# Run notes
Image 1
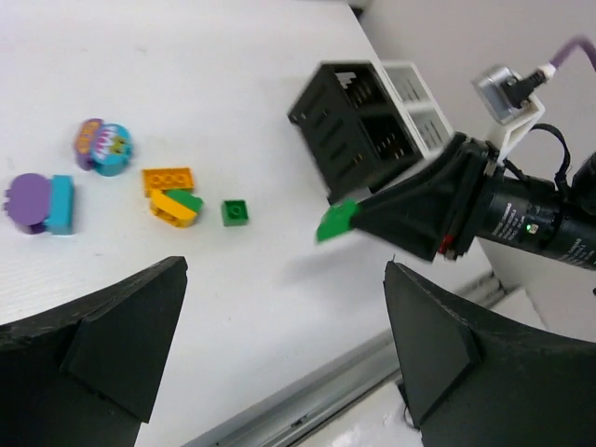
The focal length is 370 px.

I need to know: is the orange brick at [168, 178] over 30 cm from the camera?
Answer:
Yes
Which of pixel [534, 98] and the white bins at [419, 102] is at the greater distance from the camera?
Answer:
The white bins at [419, 102]
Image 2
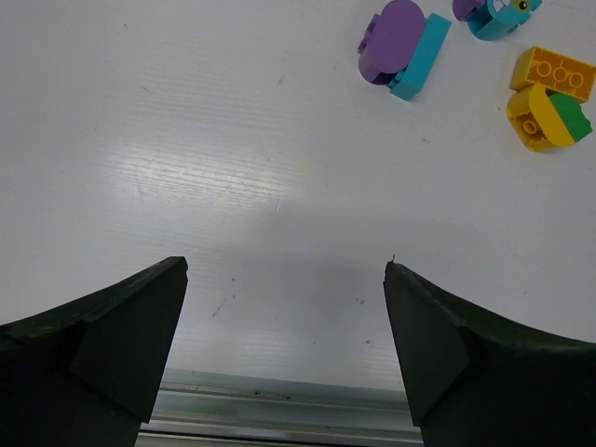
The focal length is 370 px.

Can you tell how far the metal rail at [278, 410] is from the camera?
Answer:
34.4 cm
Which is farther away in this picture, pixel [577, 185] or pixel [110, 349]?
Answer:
Pixel [577, 185]
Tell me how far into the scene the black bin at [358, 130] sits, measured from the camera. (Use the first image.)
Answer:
52.3 cm
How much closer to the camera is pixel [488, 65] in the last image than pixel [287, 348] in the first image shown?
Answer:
15.7 cm
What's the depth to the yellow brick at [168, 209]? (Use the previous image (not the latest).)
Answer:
46.4 cm
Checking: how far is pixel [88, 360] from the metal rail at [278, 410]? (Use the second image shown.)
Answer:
29.9 cm
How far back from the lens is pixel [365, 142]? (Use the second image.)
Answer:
33.3 cm
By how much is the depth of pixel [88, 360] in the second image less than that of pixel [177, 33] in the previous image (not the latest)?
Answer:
53.8 cm
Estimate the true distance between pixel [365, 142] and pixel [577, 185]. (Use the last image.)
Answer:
21.4 cm
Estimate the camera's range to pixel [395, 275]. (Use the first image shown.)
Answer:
13.3 cm
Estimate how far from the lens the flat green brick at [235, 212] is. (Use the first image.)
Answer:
52.3 cm
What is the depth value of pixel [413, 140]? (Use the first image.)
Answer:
57.1 cm
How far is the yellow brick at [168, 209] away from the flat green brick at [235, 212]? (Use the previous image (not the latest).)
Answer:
9.6 cm
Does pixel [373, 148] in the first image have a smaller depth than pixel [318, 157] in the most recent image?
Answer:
No
